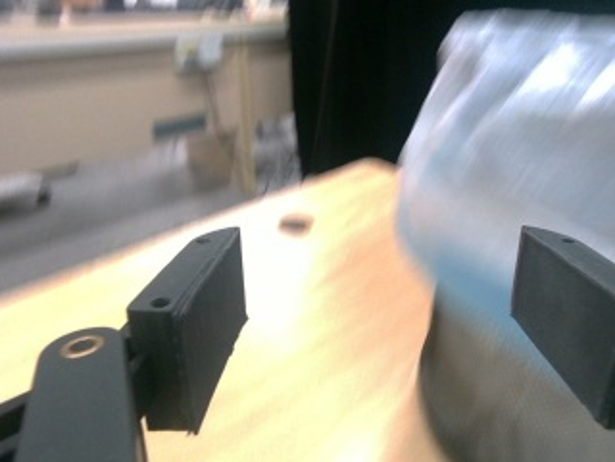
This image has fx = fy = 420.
Question: From where this photo was taken, how far away is the spot at (233, 364)? Use metres.
Answer: 0.37 metres.

Question: Tell me the distance between the camera and the spot at (70, 39). Use metres.
Answer: 1.29 metres.

Question: Camera-to-spot at (327, 437) range? Use metres.
Answer: 0.31 metres.

Question: Now find how far the spot at (364, 401) is from the spot at (204, 176). Use metres.
Answer: 1.94 metres.

Question: Find the depth of the spot at (191, 174). Use metres.
Answer: 2.17 metres.

